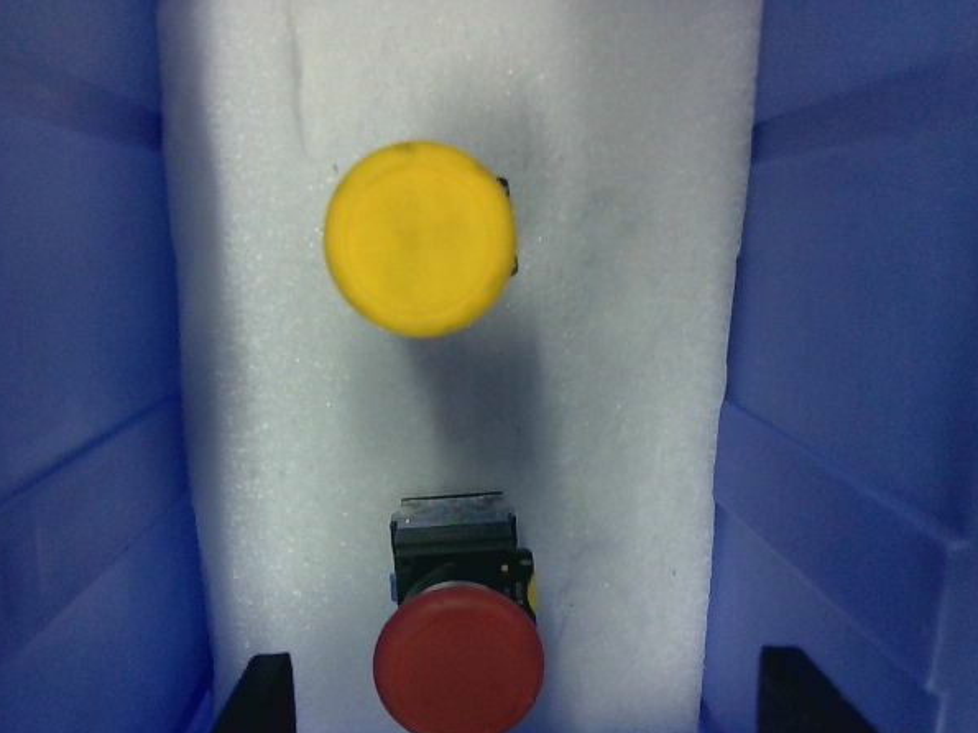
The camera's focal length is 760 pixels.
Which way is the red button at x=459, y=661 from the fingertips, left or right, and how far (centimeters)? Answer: Left by 1.3 centimeters
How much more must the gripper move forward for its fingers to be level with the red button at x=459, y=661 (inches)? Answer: Around 0.3 inches
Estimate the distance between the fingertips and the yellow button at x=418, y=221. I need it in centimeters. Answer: Around 9.5 centimeters
